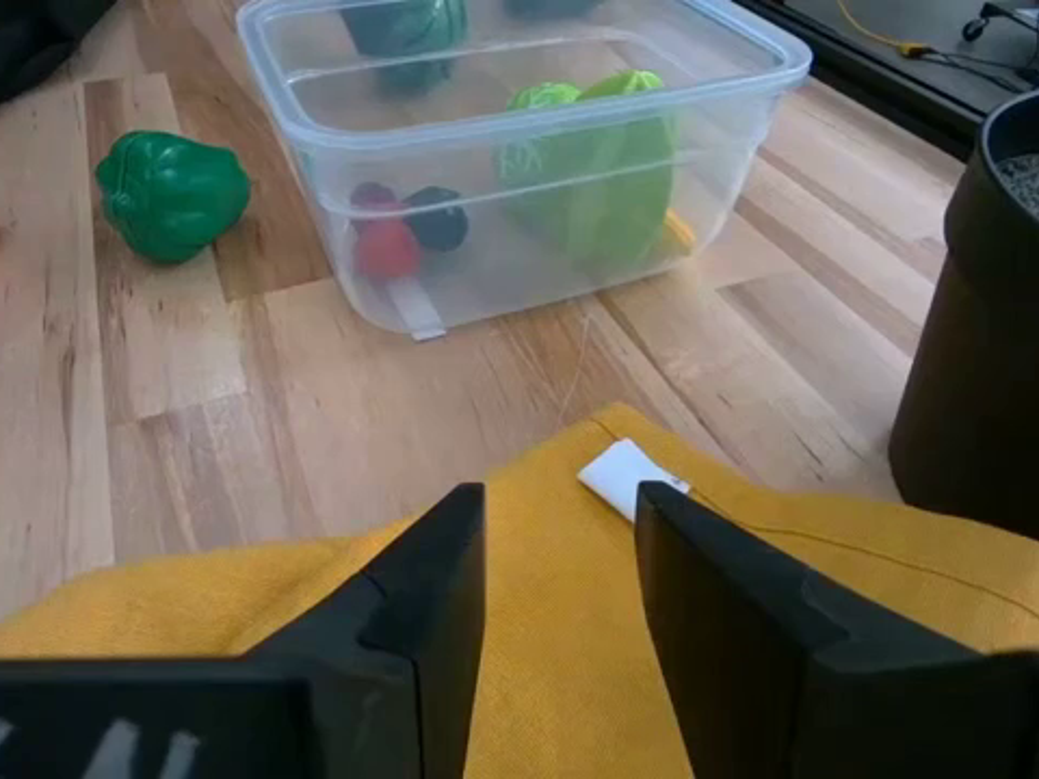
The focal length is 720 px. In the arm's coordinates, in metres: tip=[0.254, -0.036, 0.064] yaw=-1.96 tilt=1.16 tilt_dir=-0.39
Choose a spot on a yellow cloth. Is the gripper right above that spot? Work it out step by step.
Yellow cloth: at (572, 710)
Going straight down, the gripper lands at: (541, 709)
Offset right in the picture ≈ 0.006 m
Offset up in the picture ≈ 0.000 m
Picture right, in the arm's axes = (cos(yaw), sin(yaw)) = (cos(-1.96), sin(-1.96)) = (-0.379, -0.925)
Picture up, in the arm's axes = (-sin(yaw), cos(yaw)) = (0.925, -0.379)
Move = offset right · picture right + offset up · picture up = 0.006 · (-0.379, -0.925) + 0.000 · (0.925, -0.379) = (-0.002, -0.006) m
New position = tip + move = (0.254, -0.036) + (-0.002, -0.006) = (0.252, -0.042) m
Distance to move = √((-0.002)² + (-0.006)²) = 0.006 m
Lined up (within 0.02 m)? 0.006 < 0.02, so yes
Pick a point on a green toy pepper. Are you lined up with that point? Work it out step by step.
Green toy pepper: at (174, 180)
Going straight down, the gripper lands at: (541, 709)
Offset right in the picture ≈ -0.129 m
Offset up in the picture ≈ 0.171 m
Picture right, in the arm's axes = (cos(yaw), sin(yaw)) = (cos(-1.96), sin(-1.96)) = (-0.379, -0.925)
Picture up, in the arm's axes = (-sin(yaw), cos(yaw)) = (0.925, -0.379)
Move = offset right · picture right + offset up · picture up = -0.129 · (-0.379, -0.925) + 0.171 · (0.925, -0.379) = (0.207, 0.055) m
New position = tip + move = (0.254, -0.036) + (0.207, 0.055) = (0.461, 0.019) m
Distance to move = √(0.207² + 0.055²) = 0.214 m
Lined up (within 0.02 m)? 0.214 ≥ 0.02, so no
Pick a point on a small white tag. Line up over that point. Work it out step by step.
Small white tag: at (622, 468)
Going straight down, the gripper lands at: (541, 709)
Offset right in the picture ≈ 0.023 m
Offset up in the picture ≈ 0.060 m
Picture right, in the arm's axes = (cos(yaw), sin(yaw)) = (cos(-1.96), sin(-1.96)) = (-0.379, -0.925)
Picture up, in the arm's axes = (-sin(yaw), cos(yaw)) = (0.925, -0.379)
Move = offset right · picture right + offset up · picture up = 0.023 · (-0.379, -0.925) + 0.060 · (0.925, -0.379) = (0.047, -0.044) m
New position = tip + move = (0.254, -0.036) + (0.047, -0.044) = (0.301, -0.080) m
Distance to move = √(0.047² + (-0.044)²) = 0.064 m
Lined up already (within 0.02 m)? 0.064 ≥ 0.02, so no
